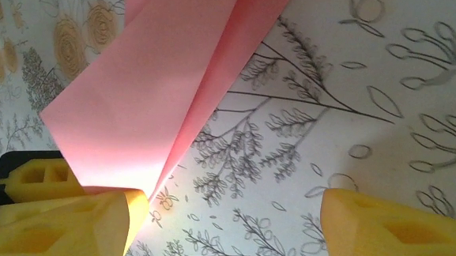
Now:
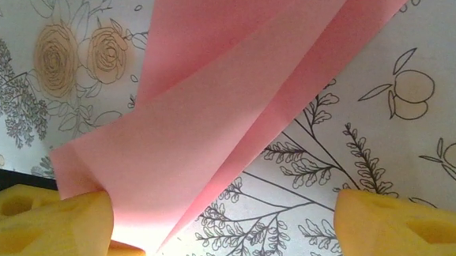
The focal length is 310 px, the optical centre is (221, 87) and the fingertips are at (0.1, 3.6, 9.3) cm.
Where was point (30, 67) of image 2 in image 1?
[55, 62]
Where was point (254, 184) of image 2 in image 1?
[224, 98]
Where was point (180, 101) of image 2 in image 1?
[133, 42]
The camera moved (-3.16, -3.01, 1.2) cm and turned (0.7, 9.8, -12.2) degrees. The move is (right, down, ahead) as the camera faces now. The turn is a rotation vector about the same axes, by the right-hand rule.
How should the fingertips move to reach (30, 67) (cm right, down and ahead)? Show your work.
Match in image 1: (55, 62)
Lens distortion: small
Corrected for the turn = (55, 62) rotated by (-0.7, -9.8, 12.2) degrees = (-10, 19)
Shift in y = 19 - 67 = -48 px
Pixels from centre = 19 - 87 = -68 px
Depth = (focal length × move down - pixels from centre × move ahead) / shift = (310 × (-3.01) - (-68) × 1.2) / (-48) = (-933.1 - (-81.6)) / (-48) = -851.5 / (-48) = 17.7 cm
Right of the camera = (x - centre x) × depth / focal length = (30 - 221) × 17.7 / 310 = -10.9 cm
Down from the camera = (y - centre y) × depth / focal length = (67 - 87) × 17.7 / 310 = -1.1 cm
From the fingertips = (right, down, depth) - fingertips = (-10.9, -1.1, 17.7) - (0.1, 3.6, 9.3) = (-11.0, -4.7, 8.4) cm
If I closed now, would that point be between the fingertips? no
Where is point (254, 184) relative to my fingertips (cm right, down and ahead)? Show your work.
Match in image 1: (224, 98)
Lens distortion: small
Corrected for the turn = (224, 98) rotated by (-0.7, -9.8, 12.2) degrees = (168, 97)
Shift in y = 97 - 184 = -87 px
Pixels from centre = 97 - 87 = 10 px
Depth = (focal length × move down - pixels from centre × move ahead) / shift = (310 × (-3.01) - 10 × 1.2) / (-87) = (-933.1 - 12) / (-87) = -945.1 / (-87) = 10.9 cm
Right of the camera = (x - centre x) × depth / focal length = (254 - 221) × 10.9 / 310 = 1.2 cm
Down from the camera = (y - centre y) × depth / focal length = (184 - 87) × 10.9 / 310 = 3.4 cm
From the fingertips = (right, down, depth) - fingertips = (1.2, 3.4, 10.9) - (0.1, 3.6, 9.3) = (1.1, -0.2, 1.6) cm
If I closed now, would that point be between the fingertips? maybe
